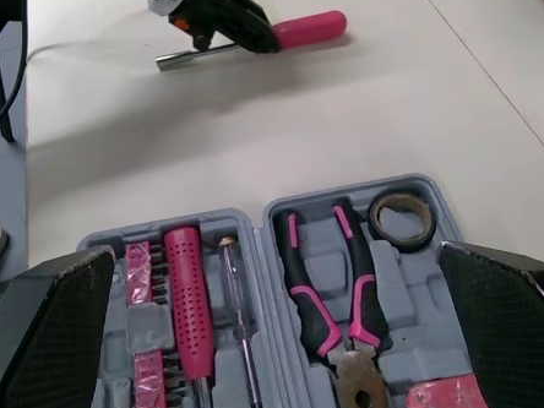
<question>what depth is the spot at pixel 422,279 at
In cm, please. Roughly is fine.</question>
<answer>30 cm.</answer>
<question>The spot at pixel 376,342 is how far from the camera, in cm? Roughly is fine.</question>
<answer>27 cm.</answer>
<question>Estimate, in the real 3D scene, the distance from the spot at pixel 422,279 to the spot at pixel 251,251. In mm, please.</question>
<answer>107 mm.</answer>
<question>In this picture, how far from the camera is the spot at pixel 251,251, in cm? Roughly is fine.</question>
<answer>31 cm.</answer>
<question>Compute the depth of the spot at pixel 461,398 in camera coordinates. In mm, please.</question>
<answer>252 mm.</answer>
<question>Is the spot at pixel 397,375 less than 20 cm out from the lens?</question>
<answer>Nope.</answer>
